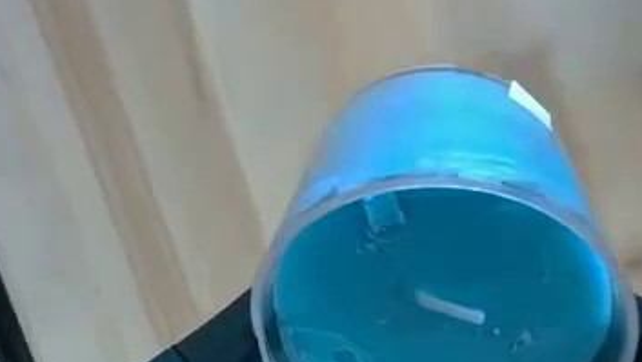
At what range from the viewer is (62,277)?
11.30 inches

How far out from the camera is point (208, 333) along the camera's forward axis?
0.256ft

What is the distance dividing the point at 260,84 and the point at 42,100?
0.338 ft

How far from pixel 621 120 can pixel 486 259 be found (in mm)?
151

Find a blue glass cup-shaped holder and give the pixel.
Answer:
(439, 304)

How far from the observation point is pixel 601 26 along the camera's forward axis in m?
0.206

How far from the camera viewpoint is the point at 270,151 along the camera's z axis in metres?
0.249

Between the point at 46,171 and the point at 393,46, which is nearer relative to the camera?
the point at 393,46

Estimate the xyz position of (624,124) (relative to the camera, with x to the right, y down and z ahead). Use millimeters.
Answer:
(113, -21, 209)

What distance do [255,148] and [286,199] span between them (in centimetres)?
2.5

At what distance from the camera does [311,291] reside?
0.087 m

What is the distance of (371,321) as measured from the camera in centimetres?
9.2

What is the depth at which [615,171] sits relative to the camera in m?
0.212

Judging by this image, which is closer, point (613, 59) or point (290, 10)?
point (613, 59)

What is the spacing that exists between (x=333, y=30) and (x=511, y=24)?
0.068 meters

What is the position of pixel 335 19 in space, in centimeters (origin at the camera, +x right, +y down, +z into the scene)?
(0.6, -6.3, 23.3)

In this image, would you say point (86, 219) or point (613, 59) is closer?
point (613, 59)

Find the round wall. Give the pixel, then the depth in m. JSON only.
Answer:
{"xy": [280, 353], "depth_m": 0.081}

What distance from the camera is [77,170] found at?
27.6 centimetres
